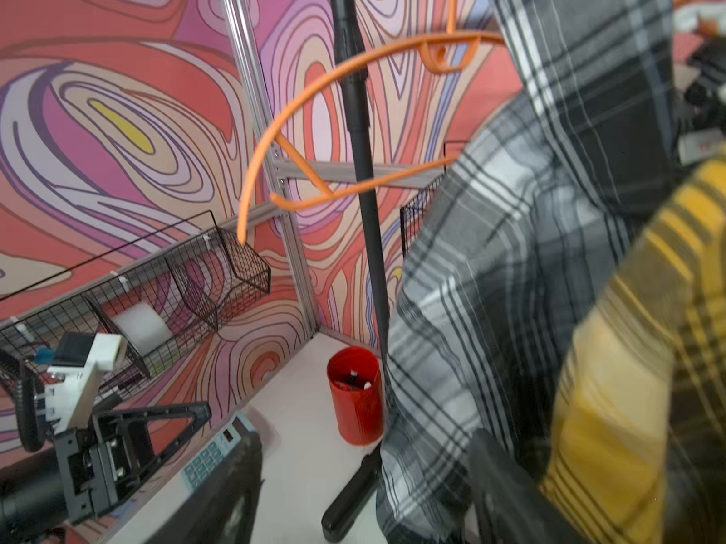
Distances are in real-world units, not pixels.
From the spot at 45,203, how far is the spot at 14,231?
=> 2.0 inches
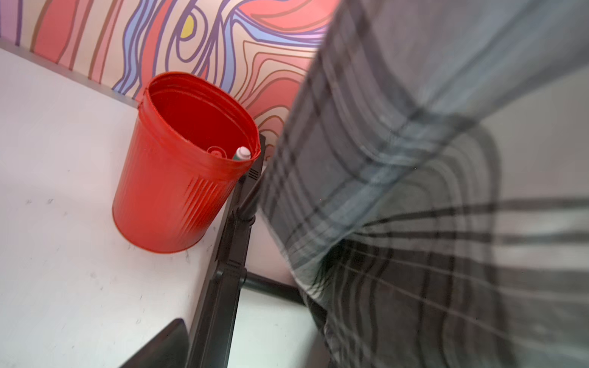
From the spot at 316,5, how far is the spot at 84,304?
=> 17.1 inches
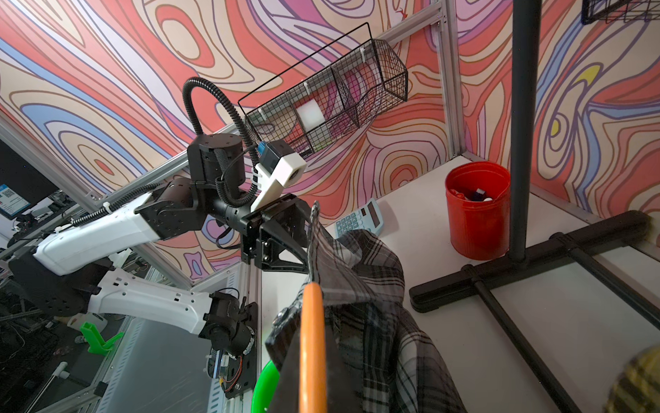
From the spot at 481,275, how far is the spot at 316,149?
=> 16.0 inches
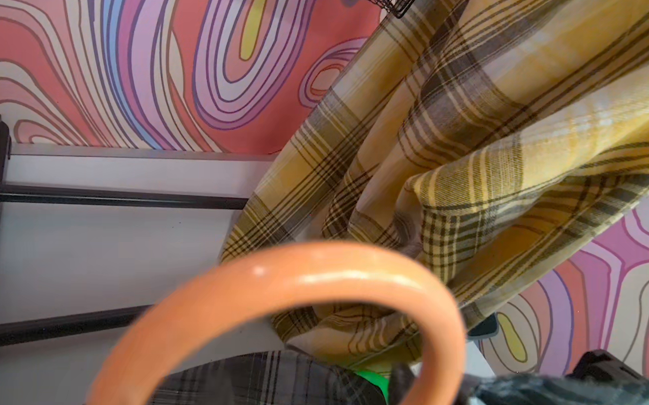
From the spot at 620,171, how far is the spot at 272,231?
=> 16.7 inches
